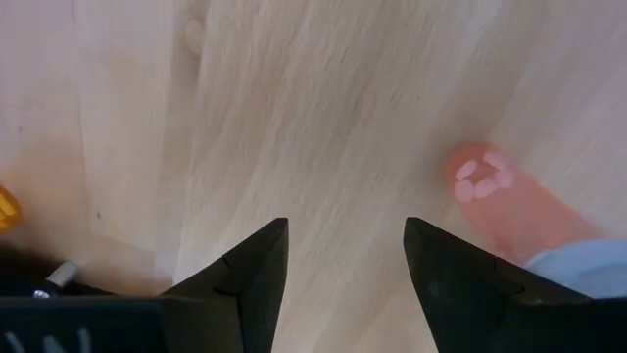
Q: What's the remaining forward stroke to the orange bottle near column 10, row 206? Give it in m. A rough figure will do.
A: The orange bottle near column 10, row 206 is 0.09 metres ahead.
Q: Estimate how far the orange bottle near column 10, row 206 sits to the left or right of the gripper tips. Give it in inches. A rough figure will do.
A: Roughly 8 inches left.
